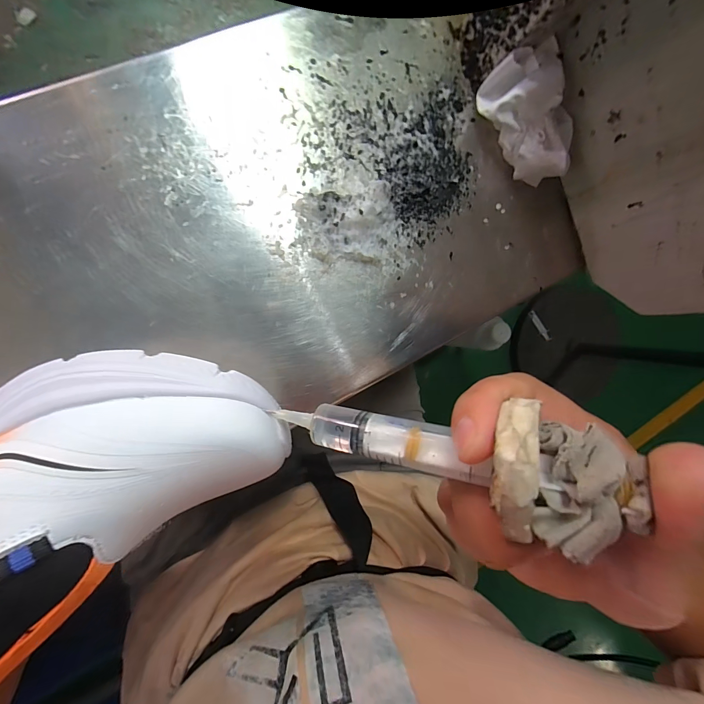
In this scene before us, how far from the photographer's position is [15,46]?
204 mm

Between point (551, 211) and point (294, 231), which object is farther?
point (551, 211)

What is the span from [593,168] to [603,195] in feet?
0.07

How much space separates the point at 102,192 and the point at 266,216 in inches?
3.57

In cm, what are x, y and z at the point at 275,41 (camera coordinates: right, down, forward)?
(-4.7, -19.1, 21.1)

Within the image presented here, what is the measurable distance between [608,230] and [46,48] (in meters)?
0.38

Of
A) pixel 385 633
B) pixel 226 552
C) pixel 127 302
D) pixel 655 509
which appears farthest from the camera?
pixel 226 552

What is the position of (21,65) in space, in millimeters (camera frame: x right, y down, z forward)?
(-198, -171, 205)

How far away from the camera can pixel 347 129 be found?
8.86 inches

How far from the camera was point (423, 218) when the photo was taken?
0.24 meters

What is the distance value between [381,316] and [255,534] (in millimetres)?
231

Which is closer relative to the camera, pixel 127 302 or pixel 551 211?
pixel 127 302

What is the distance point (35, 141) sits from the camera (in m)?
0.19

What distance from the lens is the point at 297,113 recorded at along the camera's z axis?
8.52 inches

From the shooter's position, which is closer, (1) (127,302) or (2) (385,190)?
(1) (127,302)

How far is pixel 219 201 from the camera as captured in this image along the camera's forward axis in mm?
211

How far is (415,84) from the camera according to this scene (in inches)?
9.19

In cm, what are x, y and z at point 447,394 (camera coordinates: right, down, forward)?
(29.8, 13.4, 107.9)

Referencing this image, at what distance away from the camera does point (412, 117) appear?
0.23 metres

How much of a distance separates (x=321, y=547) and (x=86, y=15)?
15.88 inches

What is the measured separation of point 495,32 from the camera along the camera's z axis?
212mm

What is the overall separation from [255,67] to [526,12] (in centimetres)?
15.8

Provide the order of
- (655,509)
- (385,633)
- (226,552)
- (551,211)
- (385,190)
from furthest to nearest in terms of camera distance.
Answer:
(226,552)
(551,211)
(385,190)
(385,633)
(655,509)
